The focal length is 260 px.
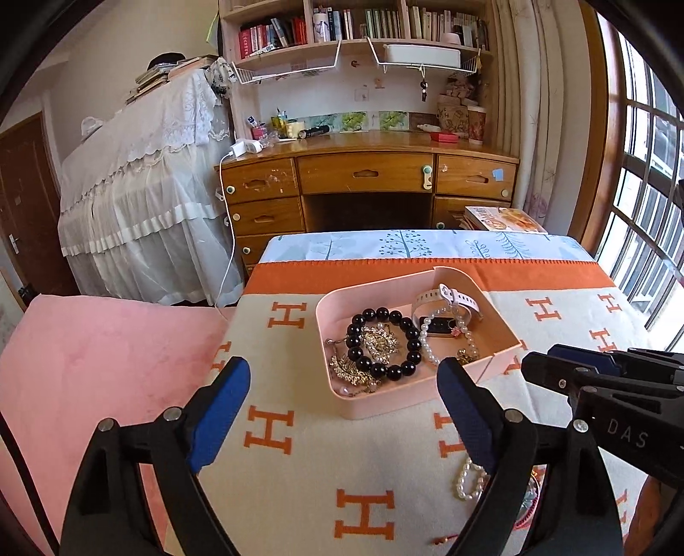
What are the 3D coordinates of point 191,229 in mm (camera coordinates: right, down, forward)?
(-622, -257, 955)

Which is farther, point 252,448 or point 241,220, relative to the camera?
point 241,220

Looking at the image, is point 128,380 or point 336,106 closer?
point 128,380

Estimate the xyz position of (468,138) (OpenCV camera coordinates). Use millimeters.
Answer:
(566, -669, 920)

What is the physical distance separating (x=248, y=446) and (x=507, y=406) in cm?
24.7

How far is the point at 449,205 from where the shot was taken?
89.1 centimetres

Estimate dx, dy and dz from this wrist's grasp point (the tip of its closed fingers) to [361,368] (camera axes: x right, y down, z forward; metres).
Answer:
(0.020, 0.037, 0.104)

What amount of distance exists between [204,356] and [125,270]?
1.16 meters

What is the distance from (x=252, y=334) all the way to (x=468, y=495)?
28.4 cm

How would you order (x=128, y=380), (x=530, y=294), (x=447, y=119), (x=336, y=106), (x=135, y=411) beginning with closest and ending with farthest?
1. (x=530, y=294)
2. (x=135, y=411)
3. (x=128, y=380)
4. (x=447, y=119)
5. (x=336, y=106)

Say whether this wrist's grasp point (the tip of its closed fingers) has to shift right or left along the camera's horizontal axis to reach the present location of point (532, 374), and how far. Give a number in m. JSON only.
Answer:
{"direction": "right", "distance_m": 0.116}

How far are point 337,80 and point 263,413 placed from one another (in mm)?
1432

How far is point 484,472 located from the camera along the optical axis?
155mm

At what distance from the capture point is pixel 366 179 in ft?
2.88

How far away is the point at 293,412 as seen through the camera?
22.5 centimetres

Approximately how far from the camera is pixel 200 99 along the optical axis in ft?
2.57

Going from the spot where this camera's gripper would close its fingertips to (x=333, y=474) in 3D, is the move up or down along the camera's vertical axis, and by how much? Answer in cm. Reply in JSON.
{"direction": "down", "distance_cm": 11.6}

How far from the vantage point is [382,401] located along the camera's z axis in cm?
19.6

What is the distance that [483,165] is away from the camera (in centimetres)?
77.0

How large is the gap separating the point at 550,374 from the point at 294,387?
0.723ft

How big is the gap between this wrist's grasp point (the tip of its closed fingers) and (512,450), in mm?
93

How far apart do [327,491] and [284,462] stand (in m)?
0.04

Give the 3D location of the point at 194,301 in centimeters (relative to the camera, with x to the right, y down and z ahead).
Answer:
(-76.9, 5.7, 123.9)

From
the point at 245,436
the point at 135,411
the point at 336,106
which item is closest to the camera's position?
the point at 245,436

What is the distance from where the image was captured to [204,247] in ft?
3.36

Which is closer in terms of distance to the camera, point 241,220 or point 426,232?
point 426,232

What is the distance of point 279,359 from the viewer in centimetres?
27.4
